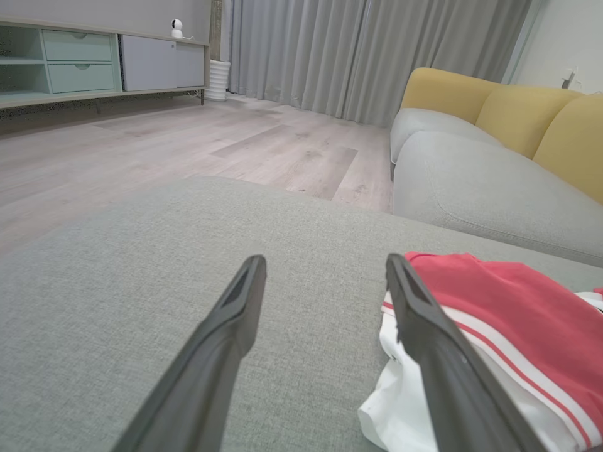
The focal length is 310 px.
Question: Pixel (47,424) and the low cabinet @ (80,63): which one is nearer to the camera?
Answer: Pixel (47,424).

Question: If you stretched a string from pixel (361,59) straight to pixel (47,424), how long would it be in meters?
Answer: 3.82m.

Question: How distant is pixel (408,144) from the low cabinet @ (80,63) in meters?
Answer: 1.76m.

